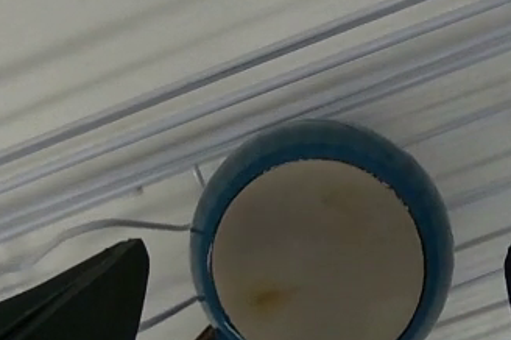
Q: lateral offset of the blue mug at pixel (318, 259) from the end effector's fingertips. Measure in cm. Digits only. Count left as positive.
0.1
